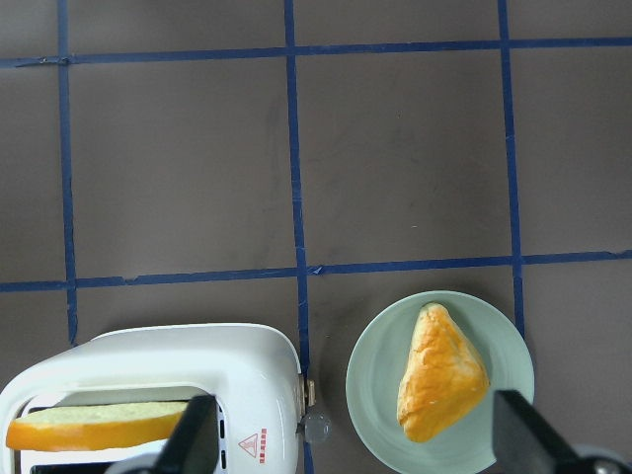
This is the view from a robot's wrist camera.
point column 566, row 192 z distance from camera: 508 mm
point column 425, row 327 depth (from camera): 469 mm
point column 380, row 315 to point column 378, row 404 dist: 103 mm
